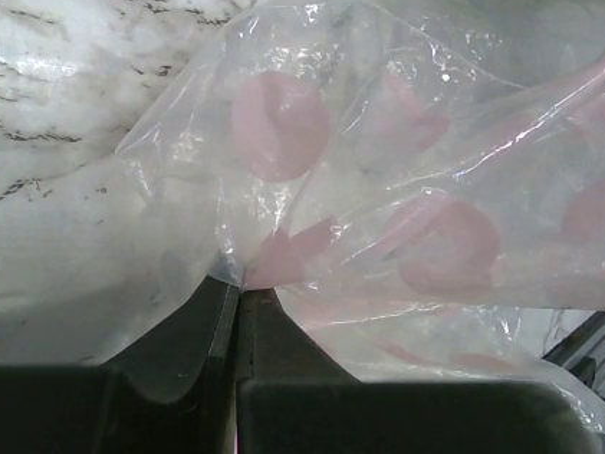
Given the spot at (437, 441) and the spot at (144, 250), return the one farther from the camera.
The spot at (144, 250), it's more distant.
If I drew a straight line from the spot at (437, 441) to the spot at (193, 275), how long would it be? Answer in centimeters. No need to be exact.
Roughly 13 cm.
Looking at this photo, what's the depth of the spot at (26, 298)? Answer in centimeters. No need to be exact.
Looks like 12 cm.
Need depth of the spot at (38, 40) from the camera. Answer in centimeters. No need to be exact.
Approximately 12 cm.
